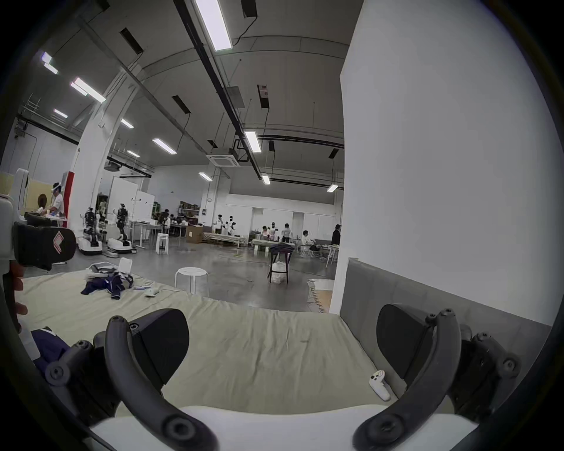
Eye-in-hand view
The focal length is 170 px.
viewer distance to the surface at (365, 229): 96.0 centimetres
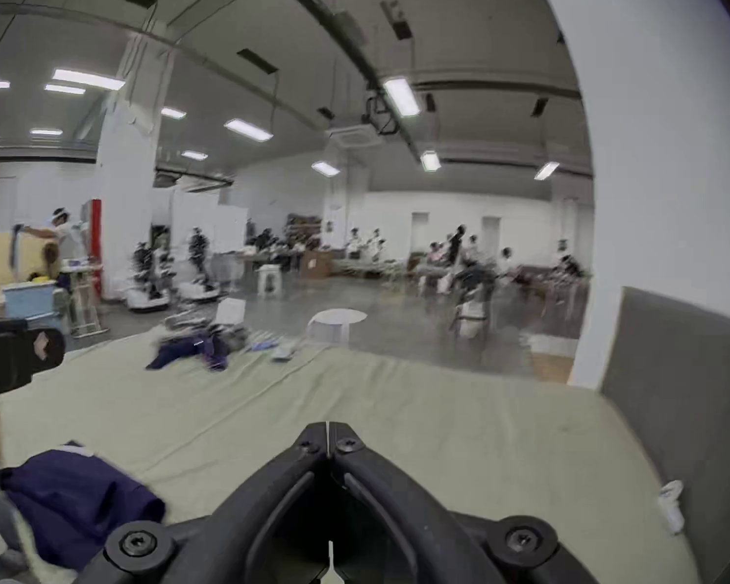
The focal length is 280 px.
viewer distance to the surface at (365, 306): 447.8 centimetres
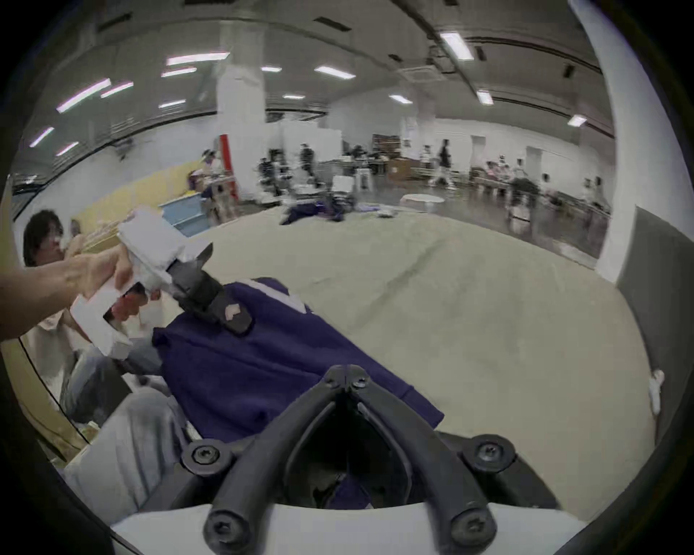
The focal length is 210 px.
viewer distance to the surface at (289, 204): 103.2 centimetres
